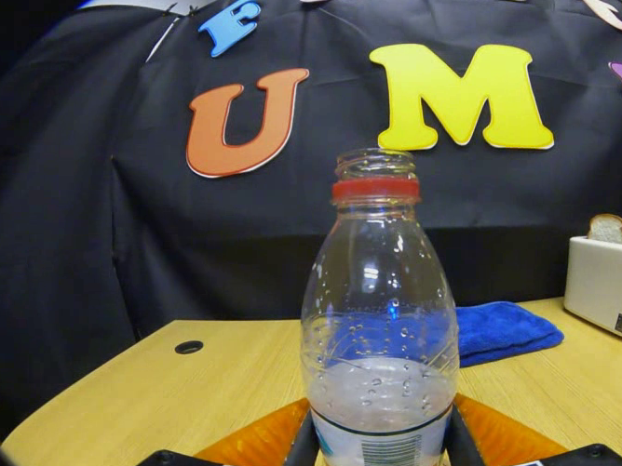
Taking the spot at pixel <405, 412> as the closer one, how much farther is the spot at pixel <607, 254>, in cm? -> Roughly 19.7 cm.
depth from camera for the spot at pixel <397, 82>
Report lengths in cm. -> Roughly 47.1 cm.
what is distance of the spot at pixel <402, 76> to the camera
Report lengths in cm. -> Roughly 46.9 cm.
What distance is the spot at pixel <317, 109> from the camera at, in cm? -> Roughly 52.6 cm.
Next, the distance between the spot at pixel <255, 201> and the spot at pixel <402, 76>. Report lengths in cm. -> Roughly 37.7 cm.
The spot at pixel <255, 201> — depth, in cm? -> Roughly 55.1 cm.
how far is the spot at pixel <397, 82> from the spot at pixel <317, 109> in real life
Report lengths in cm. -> Roughly 15.6 cm.
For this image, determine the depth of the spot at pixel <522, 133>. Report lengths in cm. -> Roughly 41.2 cm.
